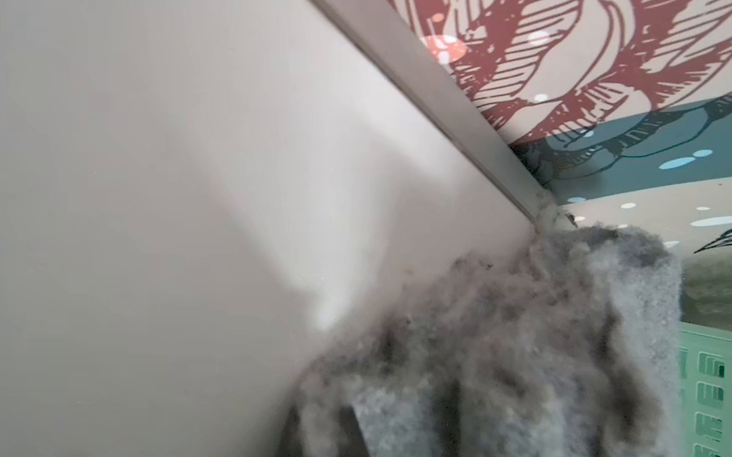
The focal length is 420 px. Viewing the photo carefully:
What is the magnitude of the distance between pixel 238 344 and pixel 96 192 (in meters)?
0.04

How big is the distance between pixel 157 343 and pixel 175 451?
0.02 m

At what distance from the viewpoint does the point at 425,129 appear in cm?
13.4

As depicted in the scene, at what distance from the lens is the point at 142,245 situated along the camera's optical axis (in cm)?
6.9

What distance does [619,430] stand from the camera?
0.10m

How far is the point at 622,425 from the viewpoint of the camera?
9.9 centimetres

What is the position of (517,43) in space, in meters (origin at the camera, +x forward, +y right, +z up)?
(0.166, 0.059, 0.069)

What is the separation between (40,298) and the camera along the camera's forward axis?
59mm

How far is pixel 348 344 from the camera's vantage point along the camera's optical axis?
111 millimetres

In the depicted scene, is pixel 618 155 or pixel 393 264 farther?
pixel 618 155

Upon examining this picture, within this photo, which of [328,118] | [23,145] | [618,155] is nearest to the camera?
[23,145]

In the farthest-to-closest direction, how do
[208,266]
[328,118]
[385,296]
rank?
1. [385,296]
2. [328,118]
3. [208,266]

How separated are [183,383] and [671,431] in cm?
10.1

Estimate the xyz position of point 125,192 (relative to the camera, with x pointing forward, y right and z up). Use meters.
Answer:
(0.066, -0.040, 0.006)

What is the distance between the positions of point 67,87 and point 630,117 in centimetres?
22.5

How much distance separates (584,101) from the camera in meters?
0.20

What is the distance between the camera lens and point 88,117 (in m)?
0.06

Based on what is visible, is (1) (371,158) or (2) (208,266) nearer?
(2) (208,266)

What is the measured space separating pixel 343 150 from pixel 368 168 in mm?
11

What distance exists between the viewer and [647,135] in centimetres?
22.0

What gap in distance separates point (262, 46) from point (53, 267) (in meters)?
0.05

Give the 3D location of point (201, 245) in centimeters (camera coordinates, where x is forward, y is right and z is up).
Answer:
(7.8, -3.1, -0.3)

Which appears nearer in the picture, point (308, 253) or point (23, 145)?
point (23, 145)
